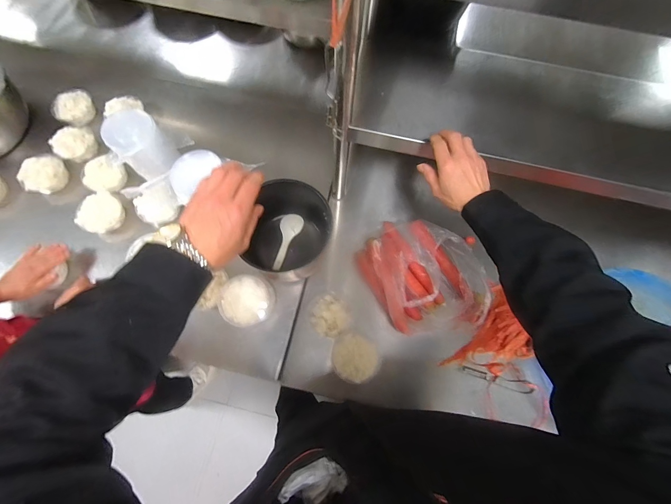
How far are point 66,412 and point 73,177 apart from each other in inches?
34.95

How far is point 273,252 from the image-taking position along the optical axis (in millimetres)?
774

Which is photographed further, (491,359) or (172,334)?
(491,359)

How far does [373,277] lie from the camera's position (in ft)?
2.399

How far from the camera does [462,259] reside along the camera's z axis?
760mm

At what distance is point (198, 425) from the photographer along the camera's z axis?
1.293m

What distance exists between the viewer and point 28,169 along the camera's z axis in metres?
0.780

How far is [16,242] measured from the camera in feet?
2.837

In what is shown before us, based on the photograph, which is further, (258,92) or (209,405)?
(209,405)

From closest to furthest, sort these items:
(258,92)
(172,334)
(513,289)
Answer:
(172,334) < (513,289) < (258,92)

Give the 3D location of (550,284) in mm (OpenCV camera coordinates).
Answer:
(263, 39, 365)

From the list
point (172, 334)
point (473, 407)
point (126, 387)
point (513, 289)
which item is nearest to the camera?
point (126, 387)

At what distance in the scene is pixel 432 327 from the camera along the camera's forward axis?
27.96 inches

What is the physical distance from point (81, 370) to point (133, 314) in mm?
56

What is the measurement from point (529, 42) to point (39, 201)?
1.360 m

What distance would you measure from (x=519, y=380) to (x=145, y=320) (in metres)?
0.775

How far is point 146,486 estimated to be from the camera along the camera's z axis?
3.626 feet

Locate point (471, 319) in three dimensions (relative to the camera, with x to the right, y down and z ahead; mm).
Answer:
(328, 162, 718)

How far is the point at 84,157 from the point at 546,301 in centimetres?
114.0

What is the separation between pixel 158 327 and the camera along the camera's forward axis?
0.301 metres

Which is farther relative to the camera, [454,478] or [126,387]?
[454,478]

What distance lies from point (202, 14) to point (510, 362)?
4.764 feet

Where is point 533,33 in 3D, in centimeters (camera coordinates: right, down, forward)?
(46.2, -51.1, 69.7)
